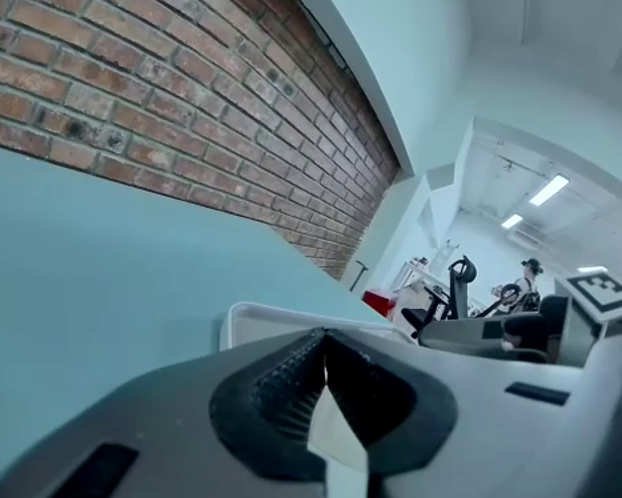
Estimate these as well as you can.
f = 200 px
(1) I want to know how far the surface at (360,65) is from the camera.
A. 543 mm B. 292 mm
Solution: A. 543 mm
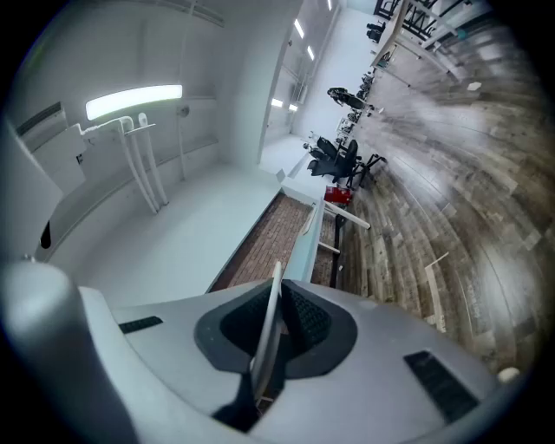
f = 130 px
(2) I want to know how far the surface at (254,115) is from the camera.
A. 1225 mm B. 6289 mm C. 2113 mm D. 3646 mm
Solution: C. 2113 mm
